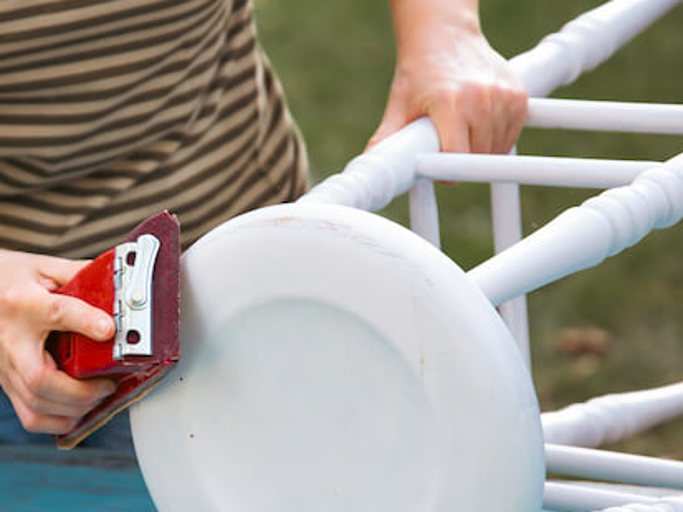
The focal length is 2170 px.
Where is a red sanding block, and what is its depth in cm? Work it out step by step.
Location: (134, 321)
Edge pixels: (71, 448), (162, 212)
Span in pixels = √((162 − 71)² + (448 − 212)²) = 253 px
True span ≈ 16.4 cm
Depth = focal length × true span ÷ span in pixels = 2170 × 16.4 ÷ 253 = 140.7 cm
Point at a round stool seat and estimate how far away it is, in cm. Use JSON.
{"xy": [341, 431], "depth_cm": 139.9}
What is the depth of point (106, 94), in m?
1.779
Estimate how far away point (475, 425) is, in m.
1.328
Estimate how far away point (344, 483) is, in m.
1.406
